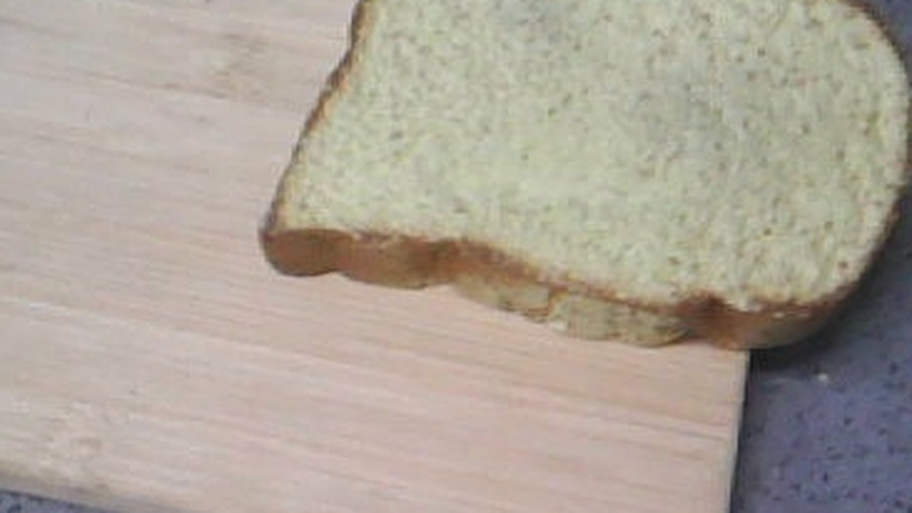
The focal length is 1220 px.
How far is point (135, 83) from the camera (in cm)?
32.5
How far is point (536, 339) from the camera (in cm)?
28.8
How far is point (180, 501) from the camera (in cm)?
26.8
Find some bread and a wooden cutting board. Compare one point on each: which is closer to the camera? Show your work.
Bread: pixel (616, 135), depth ~ 29.6 cm
Wooden cutting board: pixel (18, 70), depth ~ 32.6 cm
Depths: 29.6 < 32.6
Closer to the camera: bread
